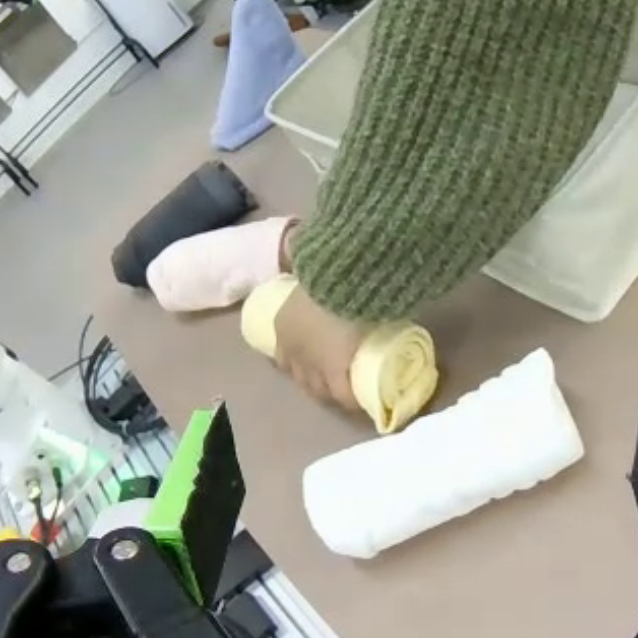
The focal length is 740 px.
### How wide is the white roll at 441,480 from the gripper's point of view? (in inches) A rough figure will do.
3in

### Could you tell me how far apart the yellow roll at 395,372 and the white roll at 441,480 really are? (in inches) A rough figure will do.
4in

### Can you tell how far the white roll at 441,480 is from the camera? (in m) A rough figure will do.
0.50m

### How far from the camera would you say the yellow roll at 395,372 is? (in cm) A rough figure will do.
59cm

